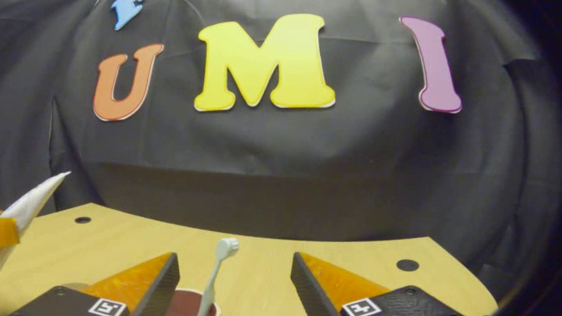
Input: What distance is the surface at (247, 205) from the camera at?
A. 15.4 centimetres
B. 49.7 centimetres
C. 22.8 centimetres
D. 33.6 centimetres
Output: B. 49.7 centimetres
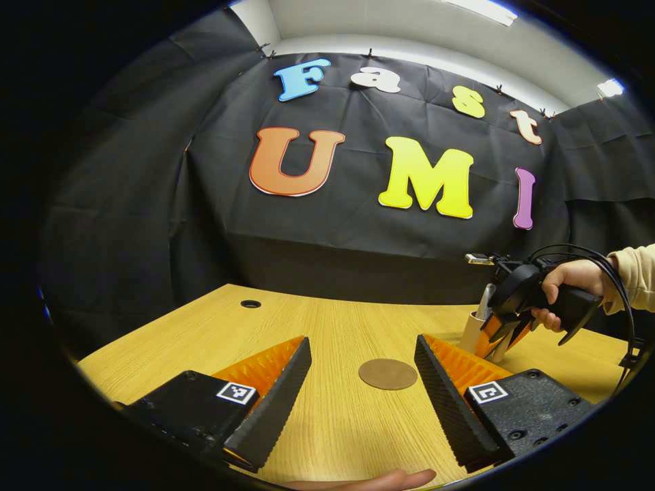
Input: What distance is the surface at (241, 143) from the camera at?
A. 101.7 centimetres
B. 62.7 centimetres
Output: B. 62.7 centimetres
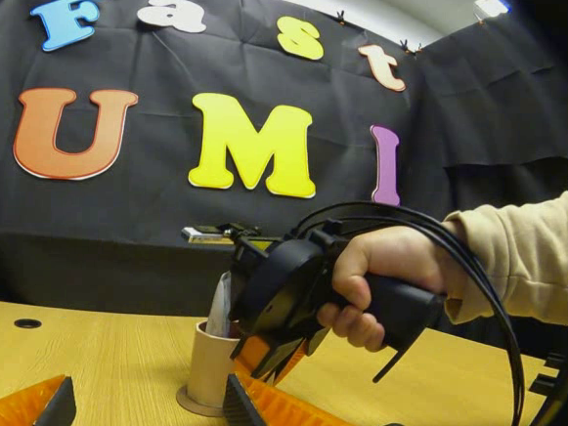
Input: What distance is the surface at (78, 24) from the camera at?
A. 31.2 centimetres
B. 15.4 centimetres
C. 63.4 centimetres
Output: C. 63.4 centimetres
